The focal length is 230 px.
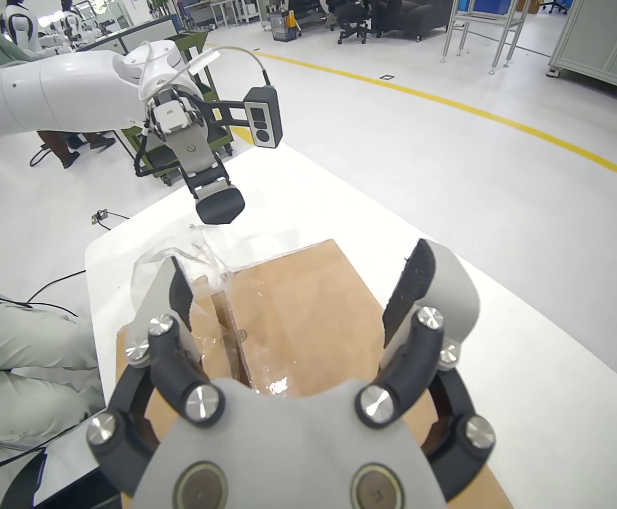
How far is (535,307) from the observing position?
0.84m

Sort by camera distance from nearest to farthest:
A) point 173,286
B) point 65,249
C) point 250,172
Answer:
1. point 173,286
2. point 250,172
3. point 65,249

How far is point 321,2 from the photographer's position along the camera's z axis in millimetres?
3214

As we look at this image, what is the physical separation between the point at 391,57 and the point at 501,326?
329.5cm

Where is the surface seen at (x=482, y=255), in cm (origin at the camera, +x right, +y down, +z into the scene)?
(85.3, 2.4, 100.5)

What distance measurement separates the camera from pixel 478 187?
1.23m

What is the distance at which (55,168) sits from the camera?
7.376 ft

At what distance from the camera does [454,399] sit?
68 mm

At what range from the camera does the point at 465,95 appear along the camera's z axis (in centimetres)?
180.2

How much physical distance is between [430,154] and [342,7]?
296.7cm

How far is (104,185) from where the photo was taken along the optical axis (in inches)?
73.91

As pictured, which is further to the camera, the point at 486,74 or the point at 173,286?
the point at 486,74

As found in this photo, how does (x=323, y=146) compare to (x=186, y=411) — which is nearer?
(x=186, y=411)

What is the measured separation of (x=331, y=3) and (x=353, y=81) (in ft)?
6.96

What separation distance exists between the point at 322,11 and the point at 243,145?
3.64 metres

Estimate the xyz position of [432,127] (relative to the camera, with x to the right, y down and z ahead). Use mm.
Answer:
(994, -896, 1603)

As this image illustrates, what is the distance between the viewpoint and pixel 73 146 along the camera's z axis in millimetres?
2376

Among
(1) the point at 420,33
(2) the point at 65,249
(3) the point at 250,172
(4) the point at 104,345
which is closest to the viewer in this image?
(4) the point at 104,345

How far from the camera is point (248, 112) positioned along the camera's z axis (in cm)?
26.7

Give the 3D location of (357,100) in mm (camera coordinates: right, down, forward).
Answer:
(543, -1343, 1993)

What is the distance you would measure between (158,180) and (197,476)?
2.11 m

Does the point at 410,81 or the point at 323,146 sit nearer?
the point at 323,146

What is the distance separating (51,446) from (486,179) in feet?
6.86
